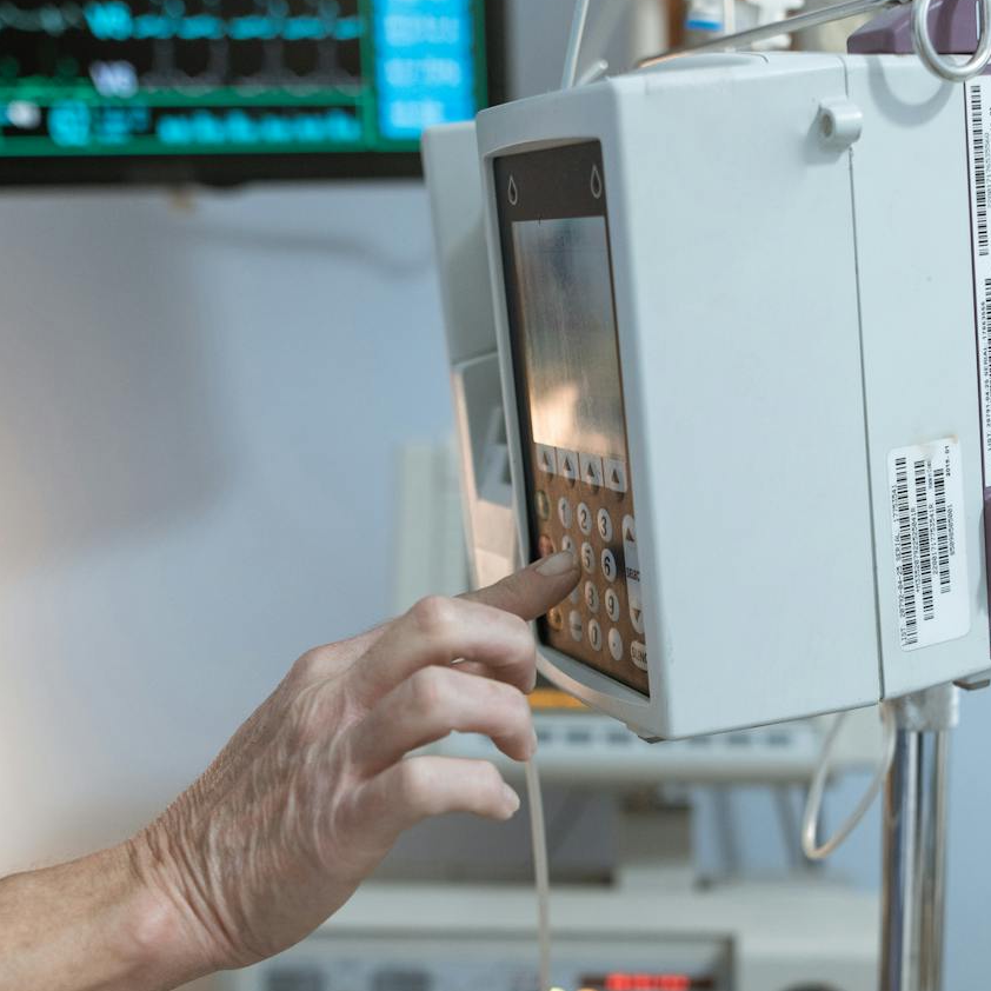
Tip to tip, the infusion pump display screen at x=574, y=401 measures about 7 inches.
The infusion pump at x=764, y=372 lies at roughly 25 inches from the camera.
